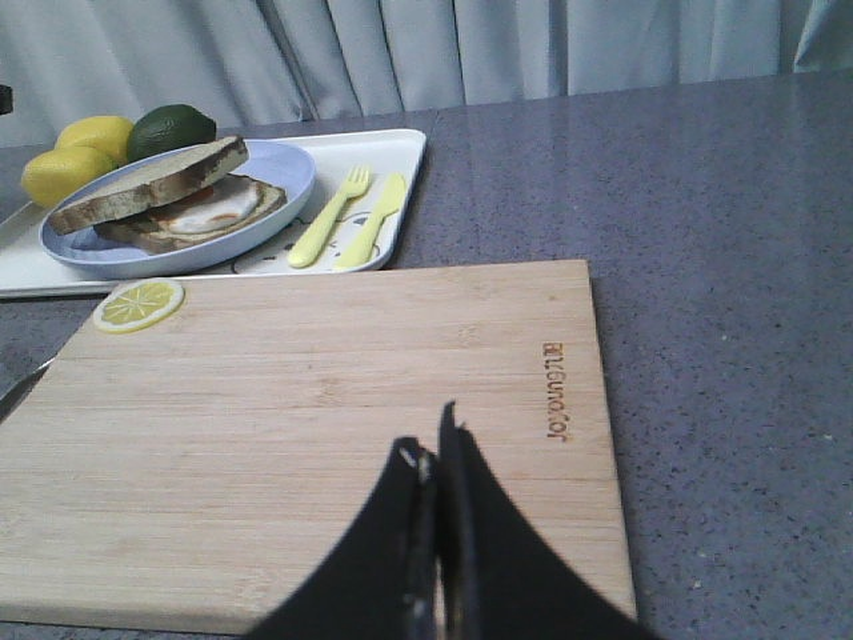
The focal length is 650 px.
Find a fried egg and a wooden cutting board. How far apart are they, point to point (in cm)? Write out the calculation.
Fried egg: pixel (223, 203), depth ≈ 51.2 cm
Wooden cutting board: pixel (193, 456), depth ≈ 32.7 cm
Difference in the image plane ≈ 16.0 cm
Depth difference = 51.2 - 32.7 = 18.5 cm
Straight-line distance = √(difference in the image plane² + depth difference²) = √(16.0² + 18.5²) = 24.5 cm
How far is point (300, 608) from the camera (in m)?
0.067
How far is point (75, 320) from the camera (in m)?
0.475
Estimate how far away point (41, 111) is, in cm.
81.9
